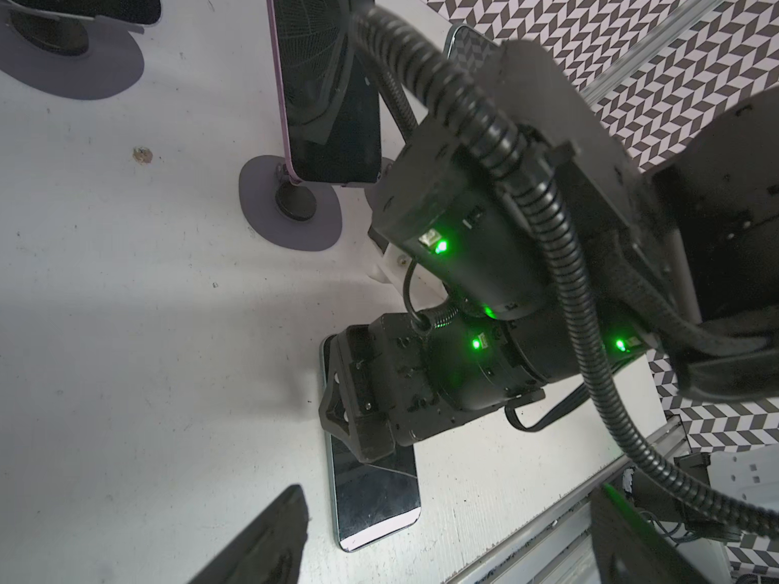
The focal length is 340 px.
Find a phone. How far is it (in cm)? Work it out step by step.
Position in the image: (372, 489)
Endpoints: (332, 492), (418, 484)
Apparent size = √((418 − 332)² + (492 − 484)²) = 86 px
Physical size ≈ 7.1 cm
Distance from the camera = focal length × physical size ÷ apparent size = 340 × 7.1 ÷ 86 = 28.1 cm
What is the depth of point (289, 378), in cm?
24.9
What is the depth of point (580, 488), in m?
0.431
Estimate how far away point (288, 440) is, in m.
0.236
